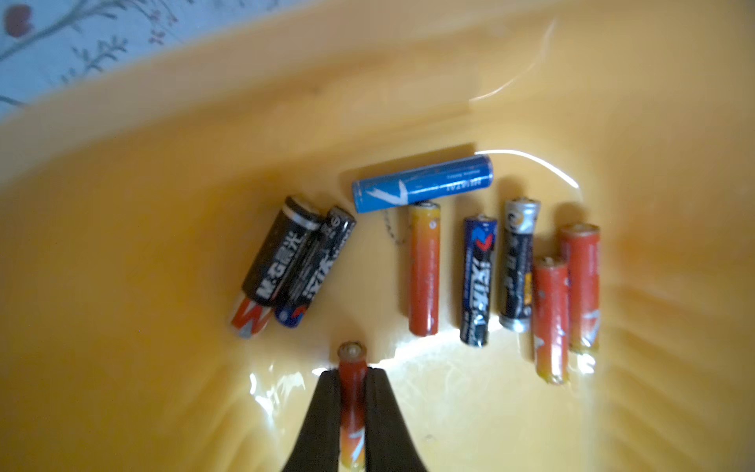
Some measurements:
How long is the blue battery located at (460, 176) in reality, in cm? About 4.1 centimetres
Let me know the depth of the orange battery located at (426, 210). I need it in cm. About 8.0 centimetres
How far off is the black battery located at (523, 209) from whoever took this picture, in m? About 0.080 metres
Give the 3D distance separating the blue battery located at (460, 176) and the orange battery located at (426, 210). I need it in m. About 0.014 metres
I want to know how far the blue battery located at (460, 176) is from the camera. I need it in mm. About 77 millimetres
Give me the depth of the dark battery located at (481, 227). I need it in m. About 0.081 metres
